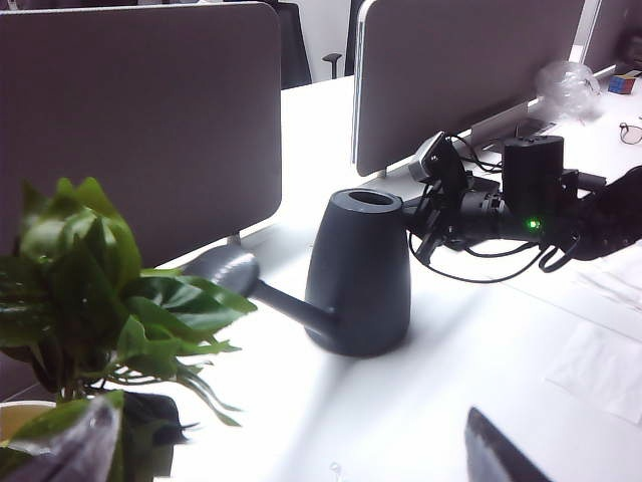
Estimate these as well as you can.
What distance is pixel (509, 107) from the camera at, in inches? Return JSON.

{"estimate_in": 51.5}

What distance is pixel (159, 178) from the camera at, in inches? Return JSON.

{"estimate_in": 22.7}

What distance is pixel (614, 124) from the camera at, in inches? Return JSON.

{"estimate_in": 53.0}

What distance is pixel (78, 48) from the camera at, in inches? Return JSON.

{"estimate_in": 18.1}

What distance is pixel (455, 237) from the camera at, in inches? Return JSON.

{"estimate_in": 21.6}

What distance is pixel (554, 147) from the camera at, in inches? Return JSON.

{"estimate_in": 18.2}

